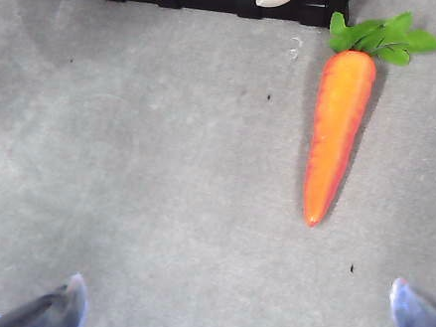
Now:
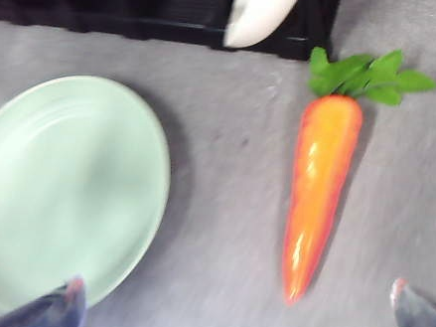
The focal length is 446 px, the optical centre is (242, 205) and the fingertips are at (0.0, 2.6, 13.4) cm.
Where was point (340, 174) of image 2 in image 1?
[355, 119]
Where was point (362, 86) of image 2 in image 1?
[376, 45]
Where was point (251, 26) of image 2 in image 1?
out of view
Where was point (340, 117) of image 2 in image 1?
[357, 69]
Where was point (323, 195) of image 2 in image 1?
[340, 136]
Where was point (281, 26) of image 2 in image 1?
out of view
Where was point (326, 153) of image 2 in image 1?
[343, 100]
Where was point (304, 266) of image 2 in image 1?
[322, 198]
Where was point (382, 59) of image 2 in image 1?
[395, 19]
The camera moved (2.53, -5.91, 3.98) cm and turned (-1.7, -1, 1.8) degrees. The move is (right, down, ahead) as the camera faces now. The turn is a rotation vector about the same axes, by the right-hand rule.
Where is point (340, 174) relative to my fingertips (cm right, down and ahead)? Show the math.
In image 1: (355, 119)
Lens distortion: small
Corrected for the turn = (355, 119) rotated by (1.7, 1, -1.8) degrees = (361, 101)
Shift in y = 101 - 174 = -73 px
Pixels from centre = 101 - 205 = -104 px
Depth = (focal length * move down - pixels from centre * move ahead) / shift = (446 * (-5.91) - (-104) * 3.98) / (-73) = (-2635.86 - (-413.92)) / (-73) = -2221.94 / (-73) = 30.4 cm
Right of the camera = (x - centre x) * depth / focal length = (340 - 242) * 30.4 / 446 = 6.7 cm
Down from the camera = (y - centre y) * depth / focal length = (174 - 205) * 30.4 / 446 = -2.1 cm
From the fingertips = (right, down, depth) - fingertips = (6.7, -2.1, 30.4) - (0.0, 2.6, 13.4) = (6.7, -4.7, 17.0) cm
Between the fingers? no
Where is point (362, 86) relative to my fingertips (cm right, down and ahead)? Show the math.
In image 1: (376, 45)
Lens distortion: small
Corrected for the turn = (376, 45) rotated by (1.7, 1, -1.8) degrees = (381, 25)
Shift in y = 25 - 86 = -61 px
Pixels from centre = 25 - 205 = -180 px
Depth = (focal length * move down - pixels from centre * move ahead) / shift = (446 * (-5.91) - (-180) * 3.98) / (-61) = (-2635.86 - (-716.4)) / (-61) = -1919.46 / (-61) = 31.5 cm
Right of the camera = (x - centre x) * depth / focal length = (362 - 242) * 31.5 / 446 = 8.5 cm
Down from the camera = (y - centre y) * depth / focal length = (86 - 205) * 31.5 / 446 = -8.4 cm
From the fingertips = (right, down, depth) - fingertips = (8.5, -8.4, 31.5) - (0.0, 2.6, 13.4) = (8.5, -11.0, 18.1) cm
Between the fingers? no
